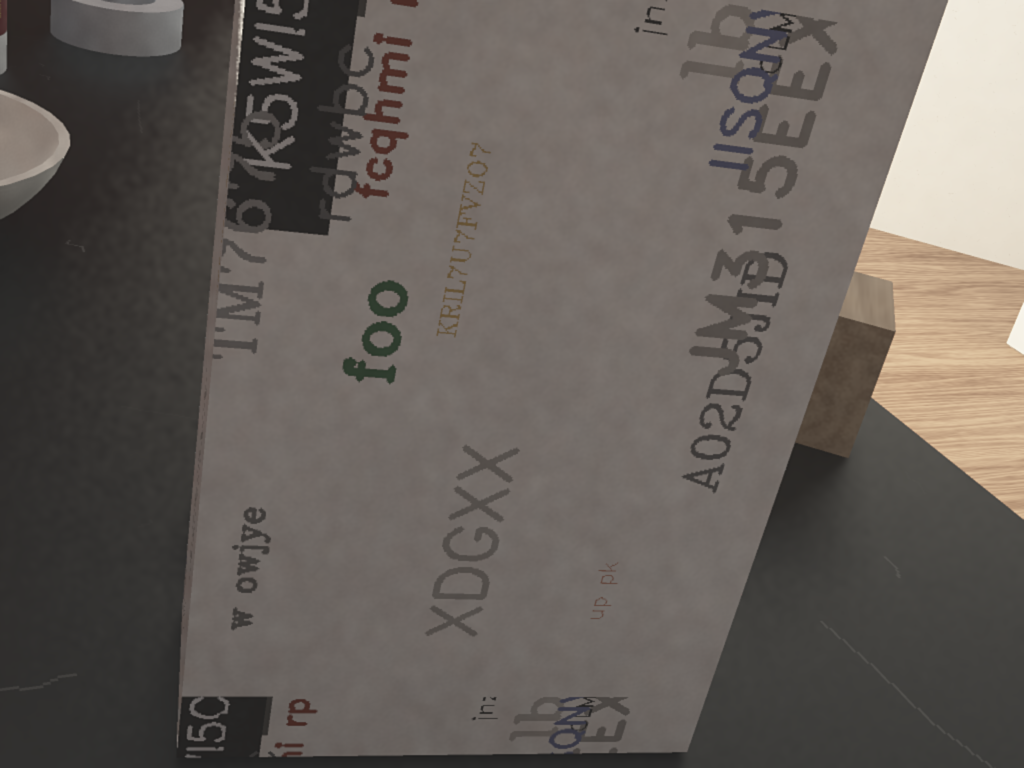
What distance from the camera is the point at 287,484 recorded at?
174 mm

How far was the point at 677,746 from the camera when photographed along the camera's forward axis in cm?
21.7

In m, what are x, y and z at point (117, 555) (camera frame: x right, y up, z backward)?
(-0.076, -0.033, -0.237)

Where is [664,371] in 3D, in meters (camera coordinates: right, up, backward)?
(0.022, 0.002, -0.177)

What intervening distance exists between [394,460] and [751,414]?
0.054 m

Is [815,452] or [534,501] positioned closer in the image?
[534,501]

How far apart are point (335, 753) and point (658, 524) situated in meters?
0.065

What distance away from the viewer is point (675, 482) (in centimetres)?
18.8

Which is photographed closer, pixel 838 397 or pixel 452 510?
pixel 452 510

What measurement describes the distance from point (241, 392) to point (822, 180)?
84mm

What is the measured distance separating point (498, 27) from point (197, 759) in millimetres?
123

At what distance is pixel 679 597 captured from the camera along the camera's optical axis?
200 mm

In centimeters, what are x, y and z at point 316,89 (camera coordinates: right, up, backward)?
(-2.3, 3.5, -14.7)

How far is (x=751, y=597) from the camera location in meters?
0.265

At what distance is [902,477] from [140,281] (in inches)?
8.43

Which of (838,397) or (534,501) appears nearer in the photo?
(534,501)

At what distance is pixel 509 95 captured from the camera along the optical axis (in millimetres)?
153

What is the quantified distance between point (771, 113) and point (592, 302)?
34 millimetres

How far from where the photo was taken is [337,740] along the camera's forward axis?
0.200 m

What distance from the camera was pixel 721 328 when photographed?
17.6cm

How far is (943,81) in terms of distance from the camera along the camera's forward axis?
2676 mm
